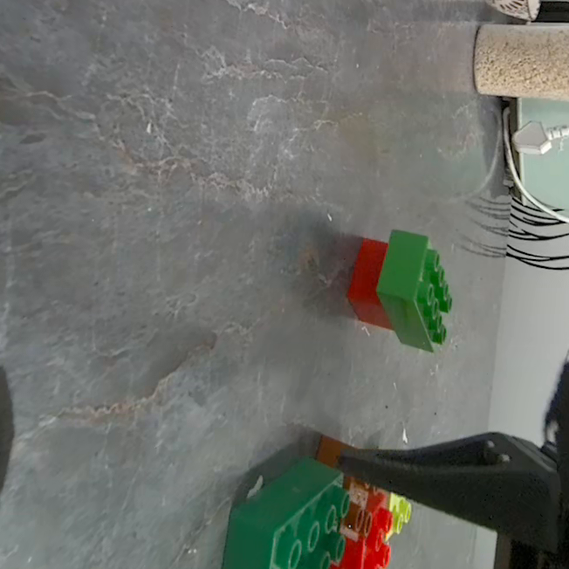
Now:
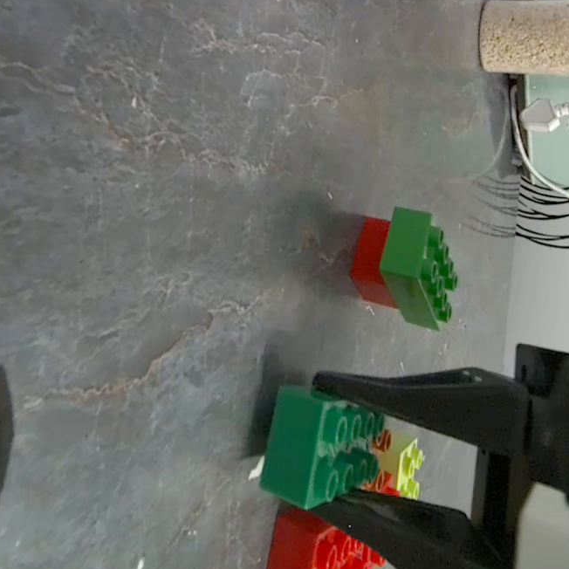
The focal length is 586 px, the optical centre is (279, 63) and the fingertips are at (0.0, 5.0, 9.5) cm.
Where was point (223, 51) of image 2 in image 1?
[233, 77]
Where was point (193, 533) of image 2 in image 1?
[193, 551]
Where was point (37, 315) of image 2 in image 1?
[54, 335]
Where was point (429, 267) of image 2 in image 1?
[425, 289]
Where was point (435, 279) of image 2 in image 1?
[430, 302]
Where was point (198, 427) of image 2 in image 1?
[200, 446]
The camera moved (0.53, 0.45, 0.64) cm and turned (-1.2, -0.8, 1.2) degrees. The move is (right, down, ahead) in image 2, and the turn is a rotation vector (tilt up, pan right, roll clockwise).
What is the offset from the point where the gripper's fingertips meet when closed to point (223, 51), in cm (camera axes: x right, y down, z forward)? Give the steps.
Same point in image 1: (233, 77)
Lens distortion: small
Corrected for the turn = (233, 77) rotated by (1.2, 0.8, -1.2) degrees = (241, 66)
Parallax in x = 241 - 223 = 18 px
Pixels from centre = 241 - 279 = -38 px
Depth = (focal length * move right - pixels from centre * move ahead) / parallax = (586 * 0.53 - (-38) * 0.64) / 18 = (310.58 - (-24.32)) / 18 = 334.9 / 18 = 18.6 cm
Right of the camera = (x - centre x) * depth / focal length = (223 - 279) * 18.6 / 586 = -1.8 cm
Down from the camera = (y - centre y) * depth / focal length = (51 - 63) * 18.6 / 586 = -0.4 cm
Offset = (right, down, depth) - fingertips = (-1.8, -0.4, 18.6) - (0.0, 5.0, 9.5) = (-1.8, -5.4, 9.1) cm
Would closing now pinch that exact spot? no
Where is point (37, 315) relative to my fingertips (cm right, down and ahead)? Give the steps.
Same point in image 1: (54, 335)
Lens distortion: small
Corrected for the turn = (54, 335) rotated by (1.2, 0.8, -1.2) degrees = (71, 323)
Parallax in x = 71 - 37 = 34 px
Pixels from centre = 71 - 279 = -208 px
Depth = (focal length * move right - pixels from centre * move ahead) / parallax = (586 * 0.53 - (-208) * 0.64) / 34 = (310.58 - (-133.12)) / 34 = 443.7 / 34 = 13.0 cm
Right of the camera ~ -5.4 cm
Down from the camera ~ 5.3 cm
Offset = (right, down, depth) - fingertips = (-5.4, 5.3, 13.0) - (0.0, 5.0, 9.5) = (-5.4, 0.3, 3.5) cm
Would closing now pinch that exact spot? no
